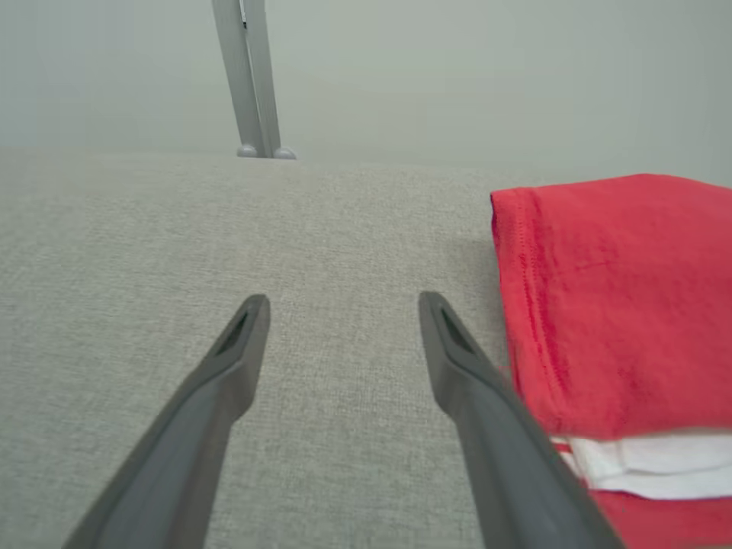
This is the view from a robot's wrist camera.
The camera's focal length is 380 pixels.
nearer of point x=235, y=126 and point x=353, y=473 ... Point x=353, y=473
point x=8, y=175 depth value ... 31 cm
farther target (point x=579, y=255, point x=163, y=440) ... Point x=579, y=255
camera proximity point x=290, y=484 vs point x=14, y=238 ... Point x=290, y=484
